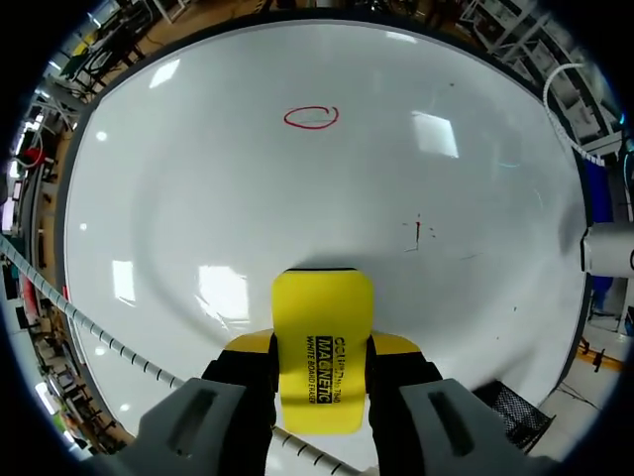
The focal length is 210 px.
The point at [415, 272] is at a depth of 13cm.
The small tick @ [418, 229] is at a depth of 13cm.
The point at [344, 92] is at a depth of 13cm.
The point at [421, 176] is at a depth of 13cm.
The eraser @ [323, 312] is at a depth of 9cm.
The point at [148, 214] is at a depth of 12cm.
